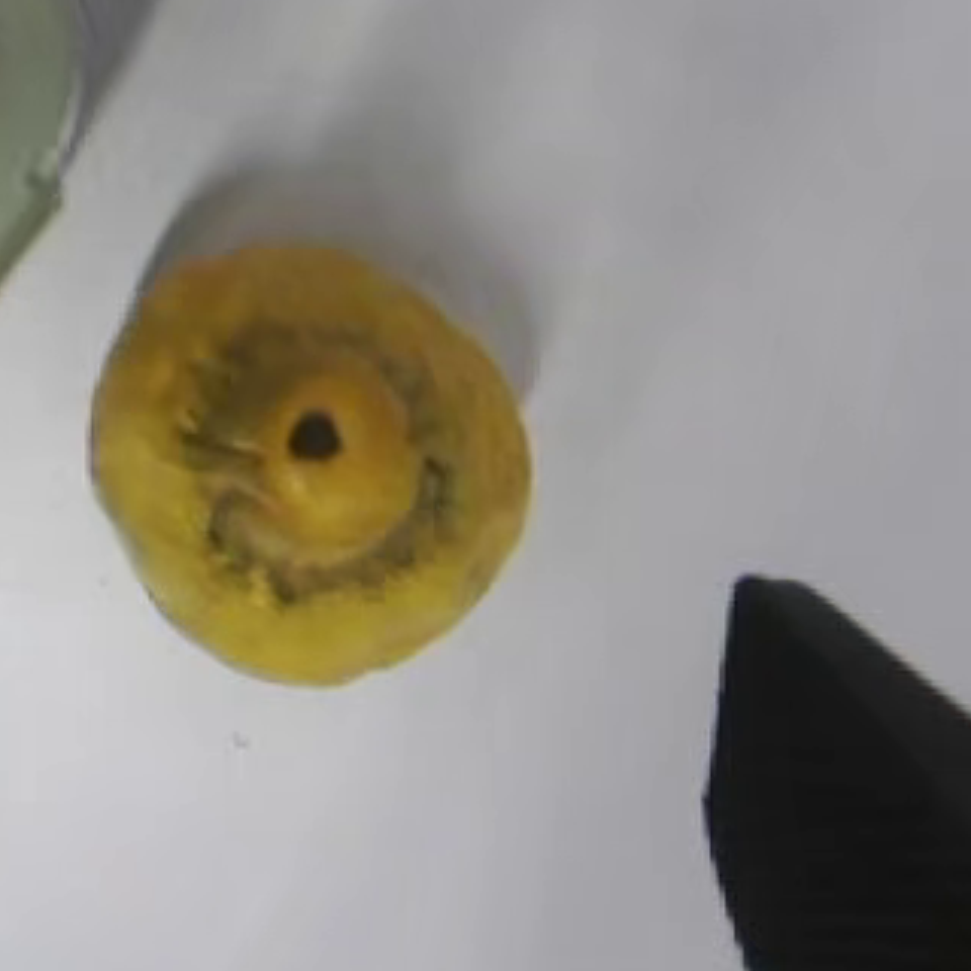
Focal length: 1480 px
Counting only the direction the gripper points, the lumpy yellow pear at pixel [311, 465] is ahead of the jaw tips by 2.7 inches.
